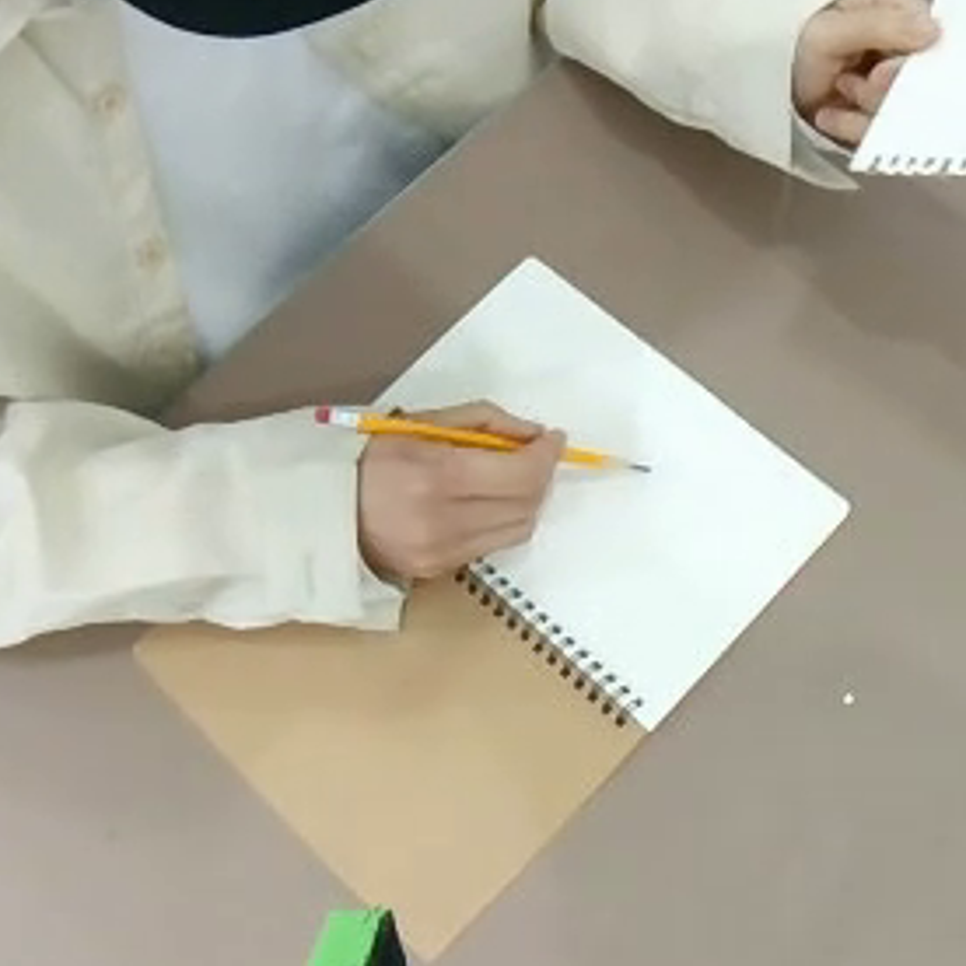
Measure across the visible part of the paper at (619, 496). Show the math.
Actual span: about 20.6 cm
Edges: (448, 333), (750, 620)
Span in pixels = sqrt((750 - 448)^2 + (620 - 333)^2) = 417 px
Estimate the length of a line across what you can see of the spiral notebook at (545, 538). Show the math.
Actual span: about 28.2 cm
Edges: (277, 812), (699, 383)
Span in pixels = sqrt((699 - 277)^2 + (812 - 383)^2) = 602 px
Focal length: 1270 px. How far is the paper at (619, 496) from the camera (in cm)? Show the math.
Depth = focal length * actual span / span in pixels = 1270 * 20.6 / 417 = 62.7 cm
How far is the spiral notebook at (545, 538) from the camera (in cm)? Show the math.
Depth = focal length * actual span / span in pixels = 1270 * 28.2 / 602 = 59.5 cm
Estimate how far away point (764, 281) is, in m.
0.625
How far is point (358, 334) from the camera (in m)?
0.624
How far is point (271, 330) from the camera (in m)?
0.626
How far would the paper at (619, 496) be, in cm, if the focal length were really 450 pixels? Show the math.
Depth = focal length * actual span / span in pixels = 450 * 20.6 / 417 = 22.2 cm
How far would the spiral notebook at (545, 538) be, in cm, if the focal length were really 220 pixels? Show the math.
Depth = focal length * actual span / span in pixels = 220 * 28.2 / 602 = 10.3 cm
